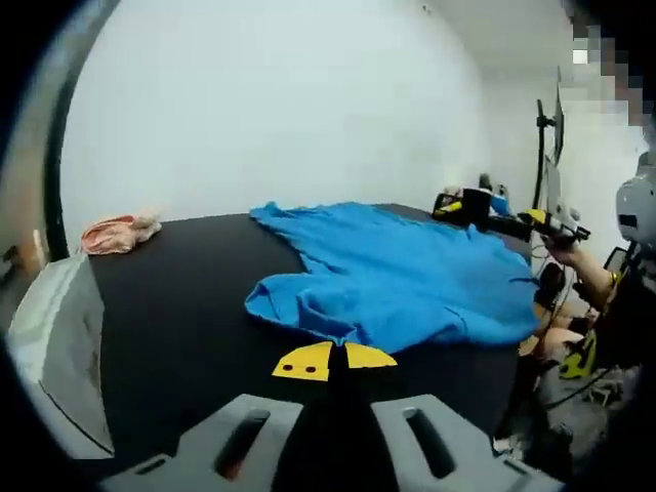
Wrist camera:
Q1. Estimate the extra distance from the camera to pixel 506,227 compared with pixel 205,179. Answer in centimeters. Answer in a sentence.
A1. The distance from the camera to pixel 506,227 minus the distance to pixel 205,179 comes out to 44.8 cm.

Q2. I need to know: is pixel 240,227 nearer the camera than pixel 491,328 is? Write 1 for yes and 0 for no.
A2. 0

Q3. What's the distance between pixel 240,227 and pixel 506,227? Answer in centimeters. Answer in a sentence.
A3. Pixel 240,227 and pixel 506,227 sit about 133.8 cm from each other.

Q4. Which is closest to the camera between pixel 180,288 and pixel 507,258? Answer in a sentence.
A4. When pixel 180,288 and pixel 507,258 are compared by distance to the camera, the closer is pixel 180,288.

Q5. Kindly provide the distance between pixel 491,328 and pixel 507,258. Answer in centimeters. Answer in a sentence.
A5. Measured in 3D, the distance from pixel 491,328 to pixel 507,258 is 30.6 cm.

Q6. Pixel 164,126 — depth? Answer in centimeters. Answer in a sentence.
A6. The z-distance from the camera to pixel 164,126 is 38.2 cm.

